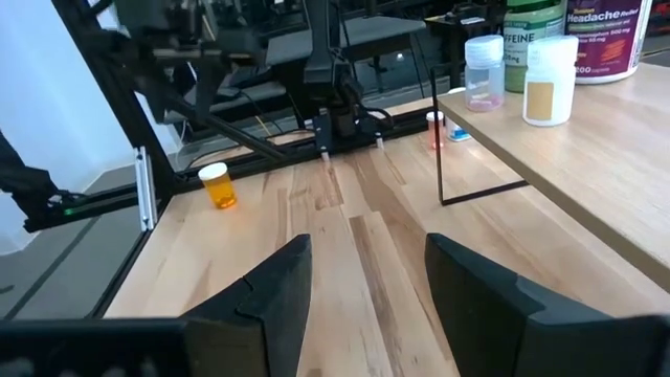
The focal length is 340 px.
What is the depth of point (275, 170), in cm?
67.4
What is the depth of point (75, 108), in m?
2.77
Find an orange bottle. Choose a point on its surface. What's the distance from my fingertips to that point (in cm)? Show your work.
Where the fingertips would meet: at (374, 248), depth ≈ 10.9 cm
Orange bottle: at (218, 185), depth ≈ 56.0 cm
Ahead = object depth − fingertip depth = 56.0 − 10.9 = 45.1 cm
Right of the fingertips ≈ -21.5 cm
Down from the fingertips ≈ -2.7 cm
Straight-line distance = √(ahead² + right² + down²) = √(45.1² + (-21.5)² + (-2.7)²) = 50.0 cm
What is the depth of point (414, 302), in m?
0.33
